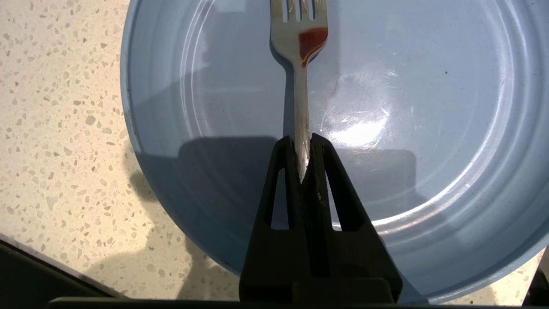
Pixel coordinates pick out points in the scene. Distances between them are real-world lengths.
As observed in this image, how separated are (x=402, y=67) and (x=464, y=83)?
0.04 meters

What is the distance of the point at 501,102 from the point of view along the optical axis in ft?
0.56

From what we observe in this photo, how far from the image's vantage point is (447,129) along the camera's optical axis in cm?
17.2

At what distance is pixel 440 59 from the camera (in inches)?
6.76

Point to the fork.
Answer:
[301,86]

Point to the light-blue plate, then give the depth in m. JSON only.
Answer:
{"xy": [429, 128], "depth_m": 0.172}

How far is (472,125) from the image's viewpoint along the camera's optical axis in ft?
0.56

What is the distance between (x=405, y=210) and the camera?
17.0 cm

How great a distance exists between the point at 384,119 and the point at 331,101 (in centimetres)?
3.5

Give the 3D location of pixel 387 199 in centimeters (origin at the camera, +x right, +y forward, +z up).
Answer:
(6.9, 17.1, -2.5)

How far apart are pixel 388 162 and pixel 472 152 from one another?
0.169ft

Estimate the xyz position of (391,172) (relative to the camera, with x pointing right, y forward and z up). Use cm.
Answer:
(7.2, 17.3, -0.9)

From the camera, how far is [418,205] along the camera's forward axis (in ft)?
0.56

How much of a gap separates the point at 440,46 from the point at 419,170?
7.8cm

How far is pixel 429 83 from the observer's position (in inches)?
6.78

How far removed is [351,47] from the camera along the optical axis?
175 mm
